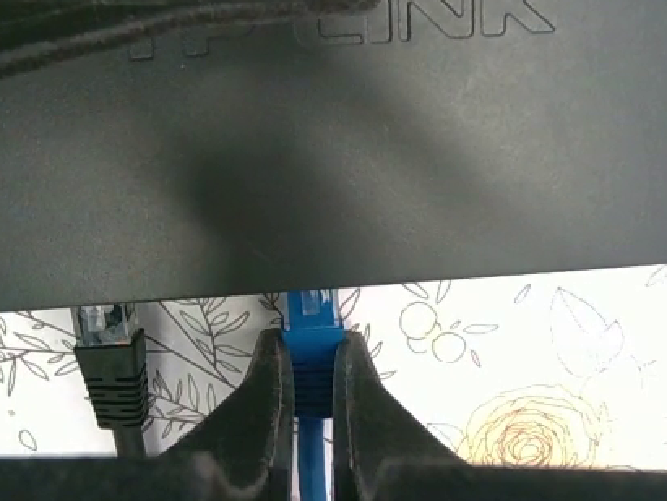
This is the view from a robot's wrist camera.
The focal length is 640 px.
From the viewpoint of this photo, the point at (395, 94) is 0.117 m away.
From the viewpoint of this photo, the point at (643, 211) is 0.130 m away.
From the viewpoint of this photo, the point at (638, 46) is 0.120 m away.
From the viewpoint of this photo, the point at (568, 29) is 0.118 m away.
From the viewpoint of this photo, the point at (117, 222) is 0.116 m away.
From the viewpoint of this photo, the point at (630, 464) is 0.166 m away.
